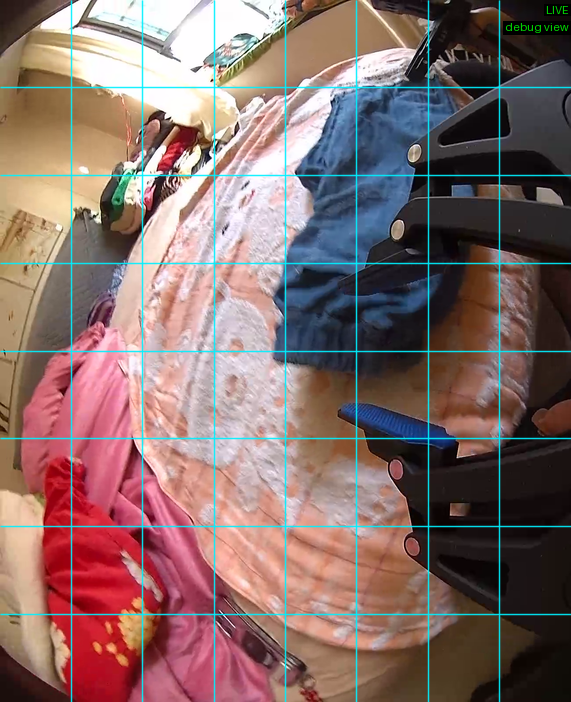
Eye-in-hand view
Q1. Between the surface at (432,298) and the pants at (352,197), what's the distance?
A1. 0.152 m

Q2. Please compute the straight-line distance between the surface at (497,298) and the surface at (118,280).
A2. 2.026 m

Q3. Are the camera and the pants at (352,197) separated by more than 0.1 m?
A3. Yes

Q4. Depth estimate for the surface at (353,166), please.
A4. 0.243 m

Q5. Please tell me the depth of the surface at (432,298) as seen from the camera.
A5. 0.150 m

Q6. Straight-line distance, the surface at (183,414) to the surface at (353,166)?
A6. 0.387 m

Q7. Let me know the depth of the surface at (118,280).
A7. 1.627 m

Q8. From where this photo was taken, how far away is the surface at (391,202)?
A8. 0.209 m

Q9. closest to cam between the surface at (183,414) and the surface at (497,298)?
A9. The surface at (497,298)

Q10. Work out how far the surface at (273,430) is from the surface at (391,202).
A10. 0.247 m

